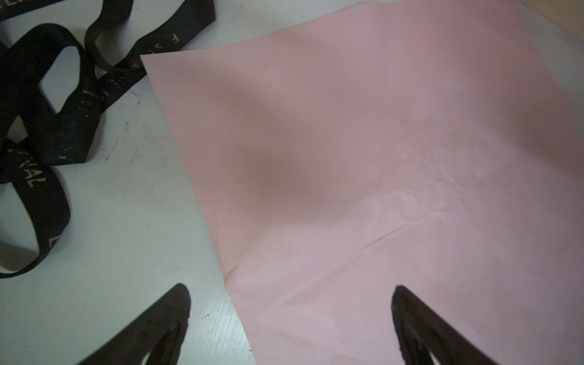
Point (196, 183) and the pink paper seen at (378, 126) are 22.1 cm apart.
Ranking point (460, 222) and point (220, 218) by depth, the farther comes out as point (460, 222).
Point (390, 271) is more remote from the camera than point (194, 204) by 3.2 cm.
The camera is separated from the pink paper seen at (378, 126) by 25.4 cm.
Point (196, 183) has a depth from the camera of 20.6 cm.
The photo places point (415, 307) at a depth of 7.8 cm.
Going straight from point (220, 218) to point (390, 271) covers 19.9 cm.
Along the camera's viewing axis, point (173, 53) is 21.4 cm out.
